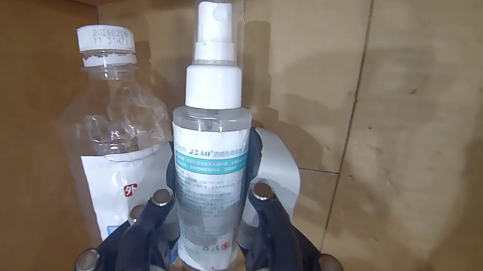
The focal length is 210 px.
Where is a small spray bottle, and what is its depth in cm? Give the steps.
Pixel: (211, 128)
Endpoints: (174, 131), (248, 138)
Apparent size = √((248 - 174)² + (138 - 131)²) = 74 px
Real size ≈ 3.5 cm
Distance from the camera = focal length · real size / apparent size = 210 · 3.5 / 74 = 9.9 cm
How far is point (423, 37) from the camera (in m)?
0.087
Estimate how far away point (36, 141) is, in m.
0.122
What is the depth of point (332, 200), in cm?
12.6
